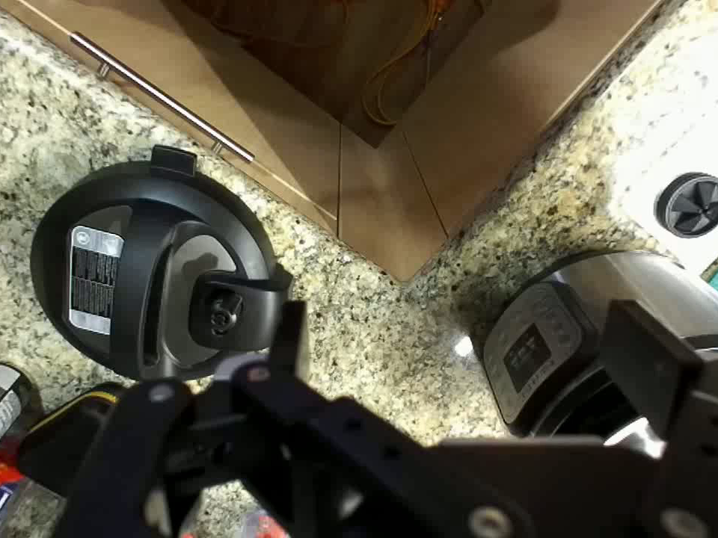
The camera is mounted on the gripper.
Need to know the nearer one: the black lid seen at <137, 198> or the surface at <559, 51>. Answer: The black lid seen at <137, 198>
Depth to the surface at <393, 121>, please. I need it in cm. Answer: Around 129.4 centimeters
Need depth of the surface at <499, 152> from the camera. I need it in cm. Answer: Around 64.8 centimeters
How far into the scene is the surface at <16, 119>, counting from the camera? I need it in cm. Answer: Around 47.5 centimeters
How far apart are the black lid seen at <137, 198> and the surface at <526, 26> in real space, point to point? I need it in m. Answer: Around 0.677 meters
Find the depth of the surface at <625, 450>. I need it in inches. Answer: Around 3.8 inches
